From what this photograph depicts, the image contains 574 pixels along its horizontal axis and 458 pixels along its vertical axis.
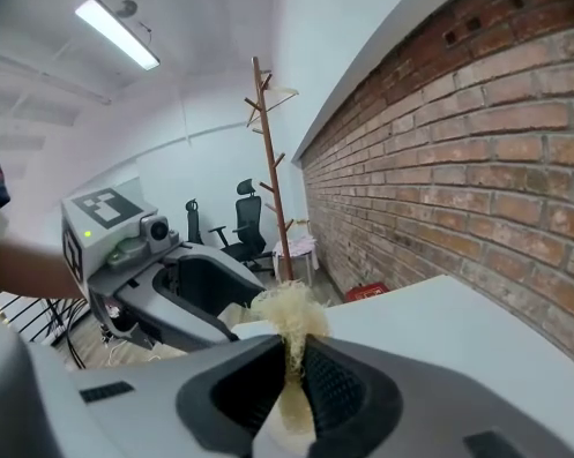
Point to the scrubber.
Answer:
(290,308)

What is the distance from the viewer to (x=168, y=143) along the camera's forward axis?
91.66 inches

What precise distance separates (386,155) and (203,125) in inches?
106.35

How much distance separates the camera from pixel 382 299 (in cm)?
35.9

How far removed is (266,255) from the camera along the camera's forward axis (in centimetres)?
262.2

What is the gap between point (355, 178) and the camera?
91.5 centimetres

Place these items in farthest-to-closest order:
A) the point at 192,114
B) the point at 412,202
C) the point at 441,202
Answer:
the point at 192,114, the point at 412,202, the point at 441,202

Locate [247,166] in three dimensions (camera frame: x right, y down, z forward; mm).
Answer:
(-580, -931, 2512)

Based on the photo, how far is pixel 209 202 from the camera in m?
2.564

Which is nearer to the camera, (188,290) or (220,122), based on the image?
(188,290)

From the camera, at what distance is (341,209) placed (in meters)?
1.204

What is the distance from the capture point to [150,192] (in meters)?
2.449

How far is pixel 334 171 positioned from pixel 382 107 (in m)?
0.672

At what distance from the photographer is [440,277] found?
37.5cm

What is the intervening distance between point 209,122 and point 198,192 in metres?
1.065

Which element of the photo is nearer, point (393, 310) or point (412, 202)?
point (393, 310)

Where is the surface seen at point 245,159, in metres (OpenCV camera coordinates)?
(-0.614, -1.033, 2.492)

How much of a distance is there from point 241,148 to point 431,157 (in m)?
2.521
